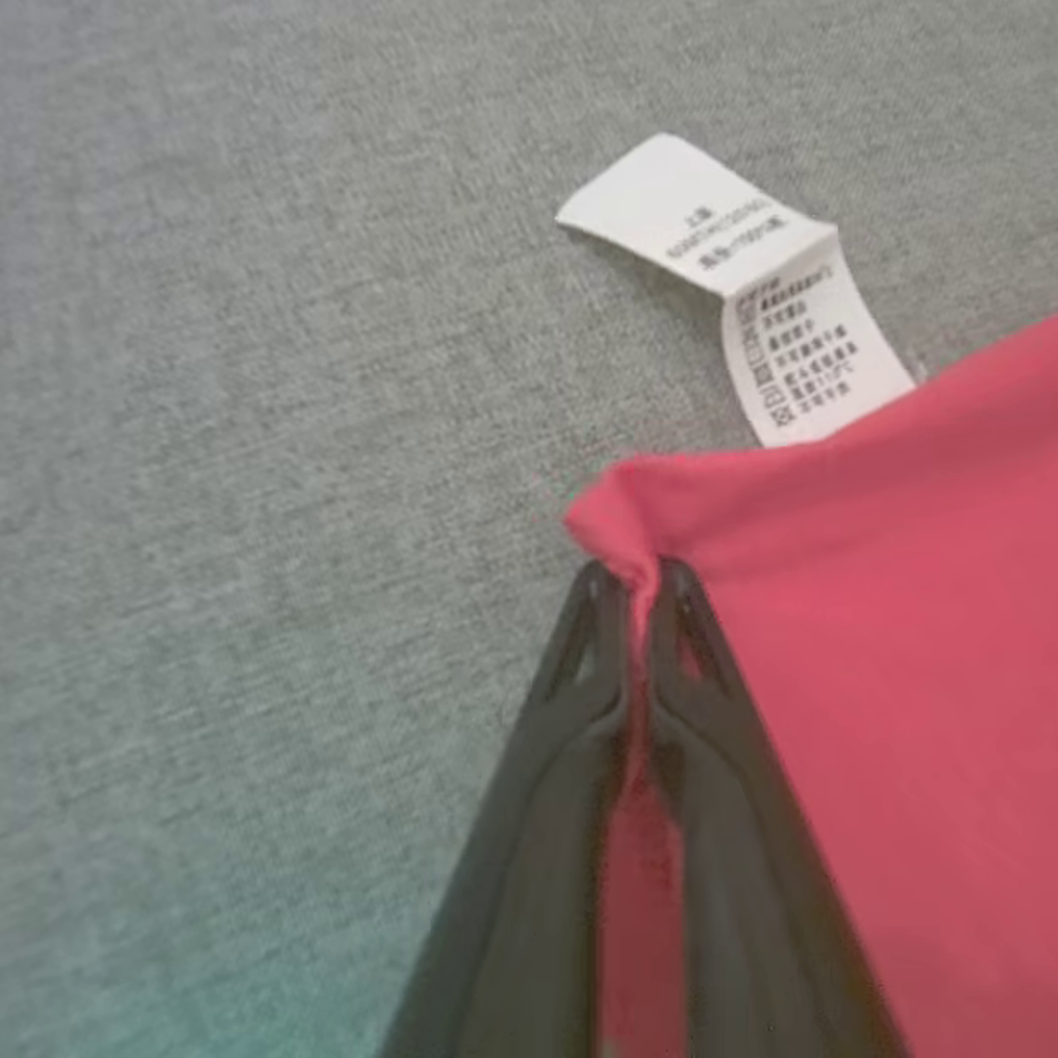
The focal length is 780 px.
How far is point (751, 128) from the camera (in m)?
0.12
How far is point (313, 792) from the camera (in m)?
0.09
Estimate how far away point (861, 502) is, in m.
0.11
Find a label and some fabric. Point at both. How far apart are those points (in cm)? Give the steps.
Label: at (673, 207), depth ≈ 11.5 cm
Fabric: at (142, 375), depth ≈ 10.1 cm
Difference across the image ≈ 7.5 cm
Depth difference = 11.5 - 10.1 = 1.4 cm
Distance = sqrt(difference across the image^2 + depth difference^2) = sqrt(7.5^2 + 1.4^2) = 7.6 cm
